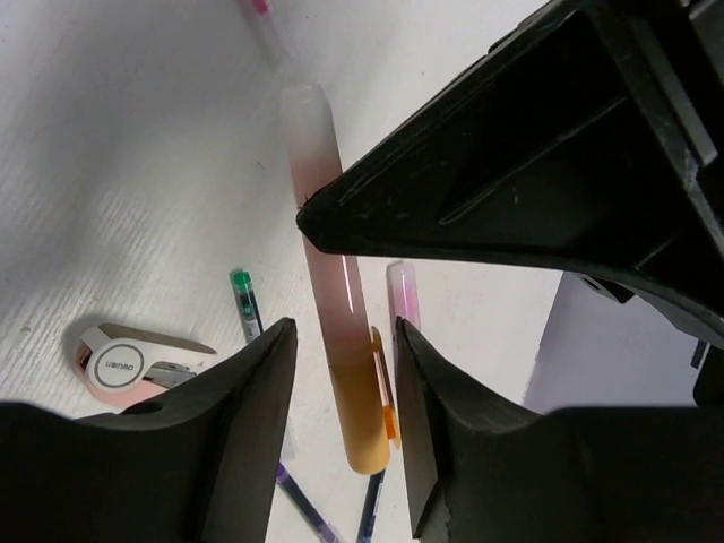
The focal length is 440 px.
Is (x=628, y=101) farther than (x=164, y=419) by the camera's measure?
Yes

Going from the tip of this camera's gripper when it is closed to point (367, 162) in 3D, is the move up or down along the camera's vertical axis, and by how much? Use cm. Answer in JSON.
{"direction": "up", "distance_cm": 4.5}

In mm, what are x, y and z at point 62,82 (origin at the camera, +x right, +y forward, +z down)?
(-130, 191, -85)

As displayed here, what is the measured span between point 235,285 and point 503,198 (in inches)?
7.55

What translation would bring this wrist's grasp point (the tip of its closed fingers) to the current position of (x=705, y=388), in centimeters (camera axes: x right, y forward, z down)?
(13.0, 0.9, 2.3)

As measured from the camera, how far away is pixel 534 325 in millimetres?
599

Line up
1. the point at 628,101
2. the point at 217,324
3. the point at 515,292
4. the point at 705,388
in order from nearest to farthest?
the point at 628,101
the point at 705,388
the point at 217,324
the point at 515,292

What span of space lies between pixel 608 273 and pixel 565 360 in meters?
0.571

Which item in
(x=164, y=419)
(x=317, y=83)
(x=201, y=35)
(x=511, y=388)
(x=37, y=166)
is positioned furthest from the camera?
(x=511, y=388)

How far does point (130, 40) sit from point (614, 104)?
21.1 cm

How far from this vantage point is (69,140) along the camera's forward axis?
196 mm

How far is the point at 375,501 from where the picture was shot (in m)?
0.394

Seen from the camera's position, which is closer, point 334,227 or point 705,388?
point 334,227

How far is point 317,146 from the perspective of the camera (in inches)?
4.57

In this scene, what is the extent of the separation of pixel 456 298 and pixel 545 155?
0.347 metres

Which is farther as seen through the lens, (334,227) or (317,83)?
(317,83)

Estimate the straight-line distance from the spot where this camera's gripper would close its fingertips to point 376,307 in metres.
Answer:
0.212

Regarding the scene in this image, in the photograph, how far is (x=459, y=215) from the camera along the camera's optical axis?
112mm

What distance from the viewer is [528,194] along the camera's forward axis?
0.355 ft

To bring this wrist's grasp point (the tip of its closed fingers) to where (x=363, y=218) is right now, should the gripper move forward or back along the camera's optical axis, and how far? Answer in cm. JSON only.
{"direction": "back", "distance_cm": 3.7}

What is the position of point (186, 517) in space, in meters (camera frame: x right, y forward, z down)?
(-0.025, 0.063, 0.034)

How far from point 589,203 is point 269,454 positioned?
0.099m

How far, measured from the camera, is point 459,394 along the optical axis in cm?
8.4

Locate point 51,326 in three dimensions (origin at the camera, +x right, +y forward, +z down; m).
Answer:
(-0.144, 0.202, 0.022)

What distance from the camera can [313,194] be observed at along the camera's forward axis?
0.119 m

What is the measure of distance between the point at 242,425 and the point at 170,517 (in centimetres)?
2.4

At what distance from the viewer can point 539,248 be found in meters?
0.113
